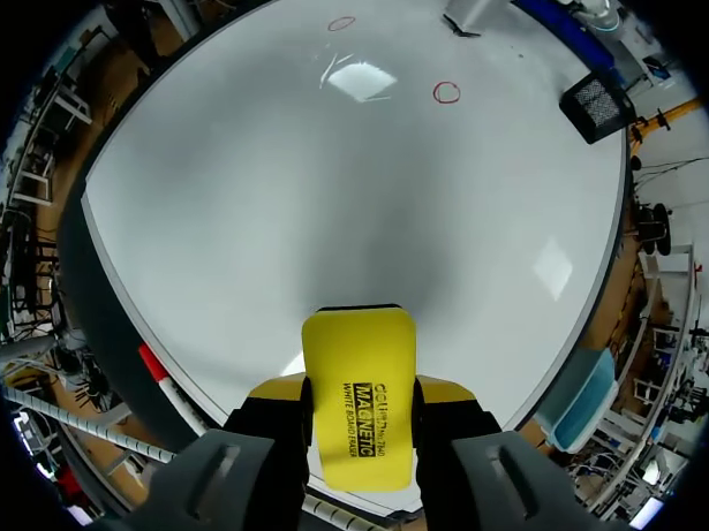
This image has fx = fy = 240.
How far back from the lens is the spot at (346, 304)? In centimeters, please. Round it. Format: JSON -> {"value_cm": 16}
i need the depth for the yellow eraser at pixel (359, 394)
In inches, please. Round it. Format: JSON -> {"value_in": 3}
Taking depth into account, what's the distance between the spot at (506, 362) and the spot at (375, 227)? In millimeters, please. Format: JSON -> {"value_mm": 156}
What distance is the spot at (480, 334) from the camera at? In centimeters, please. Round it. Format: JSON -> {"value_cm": 16}
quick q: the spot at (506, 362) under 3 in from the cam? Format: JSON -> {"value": false}
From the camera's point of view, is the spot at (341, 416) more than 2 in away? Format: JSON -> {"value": true}
